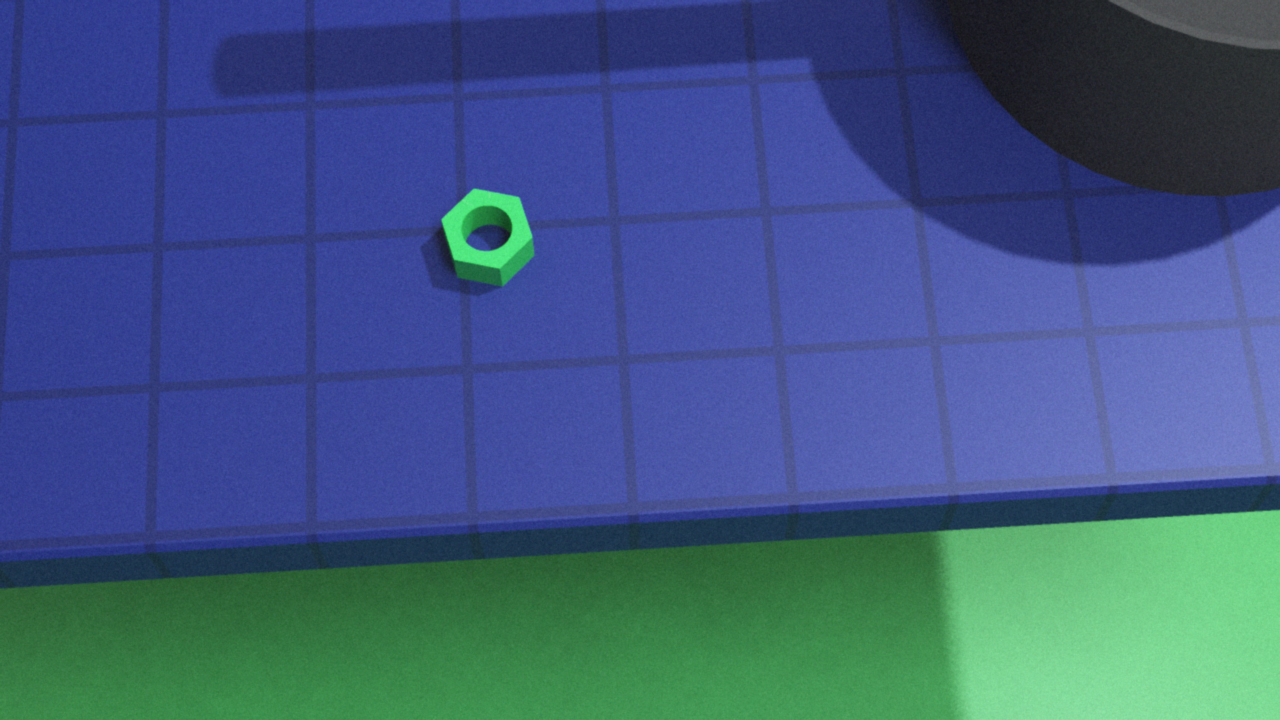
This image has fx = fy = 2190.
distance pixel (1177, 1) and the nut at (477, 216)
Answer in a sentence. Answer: It's about 24.7 centimetres.
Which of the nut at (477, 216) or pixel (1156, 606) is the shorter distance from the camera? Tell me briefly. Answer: the nut at (477, 216)
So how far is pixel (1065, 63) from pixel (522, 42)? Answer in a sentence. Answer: My estimate is 18.2 centimetres.
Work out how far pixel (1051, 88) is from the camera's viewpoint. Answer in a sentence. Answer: I'd estimate 69.0 centimetres.
